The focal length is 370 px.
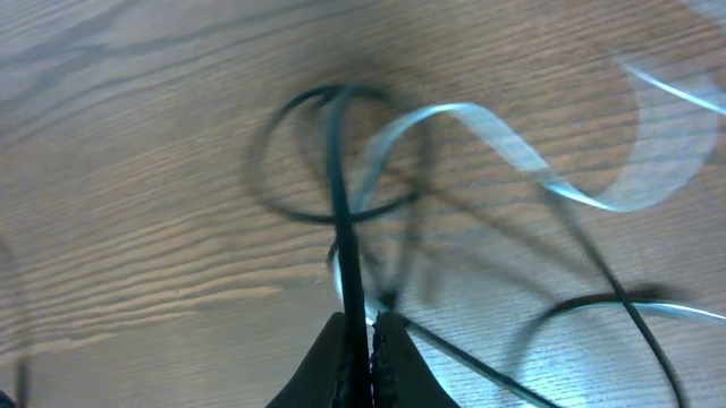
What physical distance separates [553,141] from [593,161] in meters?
0.030

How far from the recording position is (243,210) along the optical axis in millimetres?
295

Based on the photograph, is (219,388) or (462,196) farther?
(219,388)

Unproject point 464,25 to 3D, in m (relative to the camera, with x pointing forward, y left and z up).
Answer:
(0.268, -0.073, 0.131)

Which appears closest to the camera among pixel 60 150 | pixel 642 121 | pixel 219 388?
pixel 642 121

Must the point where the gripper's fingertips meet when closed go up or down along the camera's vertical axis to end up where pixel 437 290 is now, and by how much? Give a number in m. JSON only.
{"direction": "down", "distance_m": 0.029}

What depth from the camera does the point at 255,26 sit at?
0.299 metres

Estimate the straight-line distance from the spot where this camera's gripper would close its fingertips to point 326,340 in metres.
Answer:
0.021

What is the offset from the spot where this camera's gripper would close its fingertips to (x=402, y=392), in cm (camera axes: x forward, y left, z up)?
(-3.6, -0.7, 0.3)

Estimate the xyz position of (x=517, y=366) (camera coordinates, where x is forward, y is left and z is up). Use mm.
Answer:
(254, -106, -113)

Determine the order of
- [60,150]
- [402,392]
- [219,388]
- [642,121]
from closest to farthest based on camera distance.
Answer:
[402,392] → [642,121] → [219,388] → [60,150]

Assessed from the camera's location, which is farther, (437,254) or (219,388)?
(219,388)

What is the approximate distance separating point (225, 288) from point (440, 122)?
0.212 m

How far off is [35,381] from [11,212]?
0.155 meters

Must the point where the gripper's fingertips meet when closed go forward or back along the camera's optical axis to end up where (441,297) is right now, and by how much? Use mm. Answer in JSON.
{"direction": "forward", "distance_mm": 170}

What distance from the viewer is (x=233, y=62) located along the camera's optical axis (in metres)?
0.301

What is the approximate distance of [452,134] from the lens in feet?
0.877

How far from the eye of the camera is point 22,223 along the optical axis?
1.099 ft

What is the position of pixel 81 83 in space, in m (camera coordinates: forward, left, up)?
(0.328, 0.256, 0.109)

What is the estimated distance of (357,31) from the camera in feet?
0.928

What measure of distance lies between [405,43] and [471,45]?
0.048m

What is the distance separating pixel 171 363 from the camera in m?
0.303

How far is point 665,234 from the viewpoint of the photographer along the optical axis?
0.788 ft

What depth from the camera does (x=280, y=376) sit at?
0.285m

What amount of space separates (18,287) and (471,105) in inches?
16.74

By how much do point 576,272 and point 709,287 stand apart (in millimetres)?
79
